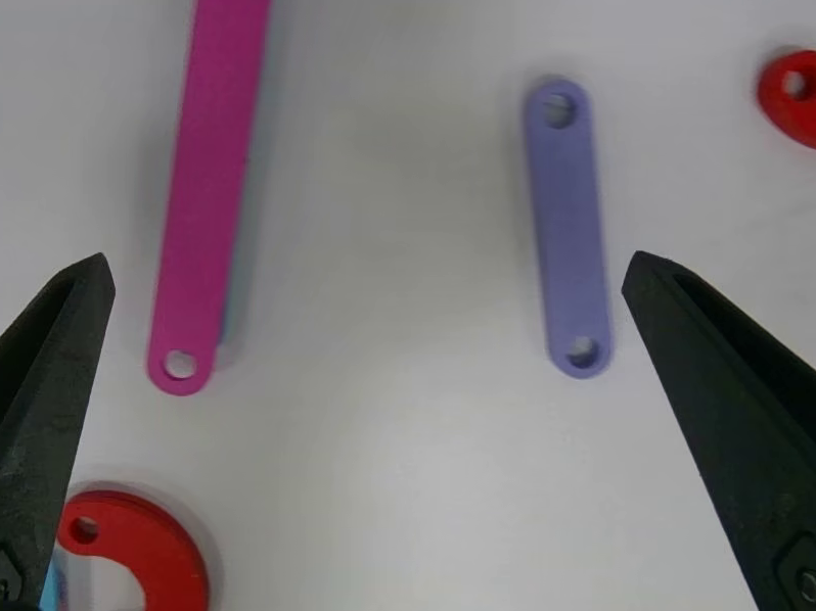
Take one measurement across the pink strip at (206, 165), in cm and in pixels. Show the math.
Actual size ≈ 1.9 cm
Edges: (175, 161), (244, 170)
Size in pixels = √((244 − 175)² + (170 − 161)²) = 70 px
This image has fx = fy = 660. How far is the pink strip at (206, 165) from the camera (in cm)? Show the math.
Depth = focal length × actual size ÷ size in pixels = 660 × 1.9 ÷ 70 = 17.9 cm
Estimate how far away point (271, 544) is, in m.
0.22
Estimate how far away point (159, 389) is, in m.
0.21
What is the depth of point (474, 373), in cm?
20.6
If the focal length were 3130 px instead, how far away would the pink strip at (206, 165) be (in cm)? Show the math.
Depth = focal length × actual size ÷ size in pixels = 3130 × 1.9 ÷ 70 = 85.0 cm
